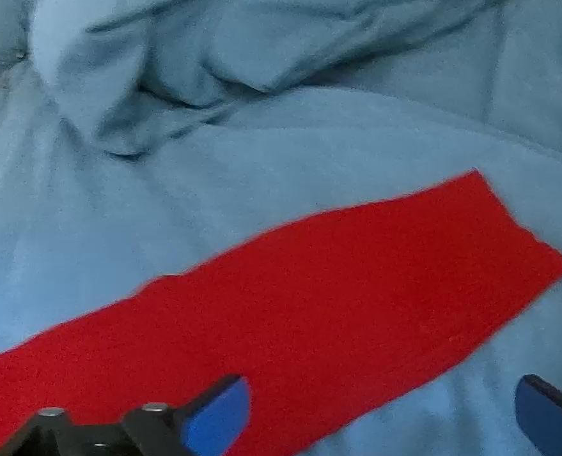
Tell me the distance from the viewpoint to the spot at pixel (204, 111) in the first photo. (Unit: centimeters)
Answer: The depth is 31.9 cm.
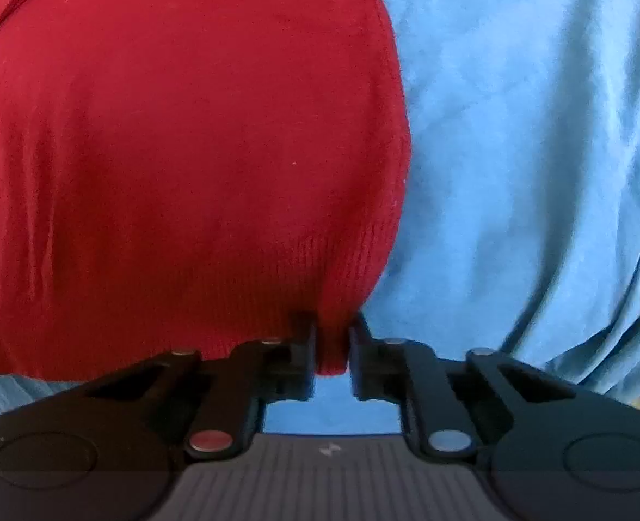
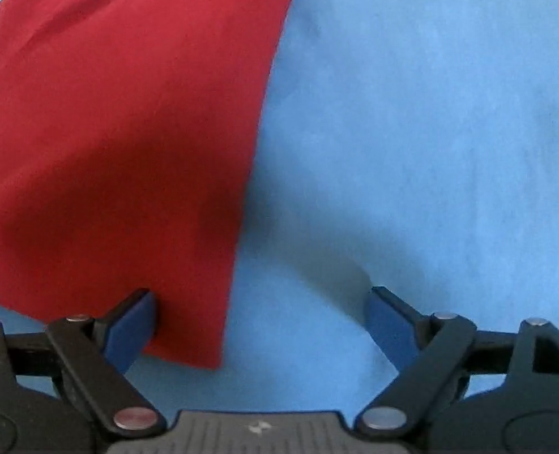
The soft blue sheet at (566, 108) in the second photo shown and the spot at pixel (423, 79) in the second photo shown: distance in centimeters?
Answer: Estimated: 6.4 cm.
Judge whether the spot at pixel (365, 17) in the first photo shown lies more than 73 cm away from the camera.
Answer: no
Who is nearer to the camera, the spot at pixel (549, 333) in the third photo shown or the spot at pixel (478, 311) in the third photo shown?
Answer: The spot at pixel (549, 333) in the third photo shown, by the look of it.
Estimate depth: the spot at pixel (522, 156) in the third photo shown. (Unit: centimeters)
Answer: 17.2 cm.
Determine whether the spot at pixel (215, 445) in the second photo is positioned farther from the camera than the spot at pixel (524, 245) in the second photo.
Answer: no
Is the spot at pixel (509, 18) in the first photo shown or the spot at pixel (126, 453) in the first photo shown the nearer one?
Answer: The spot at pixel (126, 453) in the first photo shown is nearer.
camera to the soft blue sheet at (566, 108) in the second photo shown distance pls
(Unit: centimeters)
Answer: 13.9 cm, roughly.
